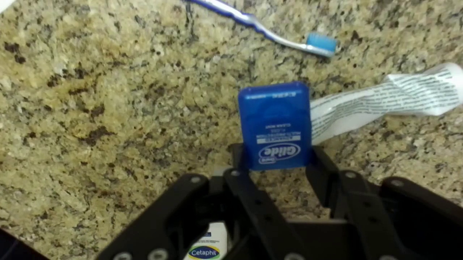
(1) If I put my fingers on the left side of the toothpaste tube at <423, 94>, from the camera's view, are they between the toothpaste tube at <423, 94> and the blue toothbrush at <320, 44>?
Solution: yes
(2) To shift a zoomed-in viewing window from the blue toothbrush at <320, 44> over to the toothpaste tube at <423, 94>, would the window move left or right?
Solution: right
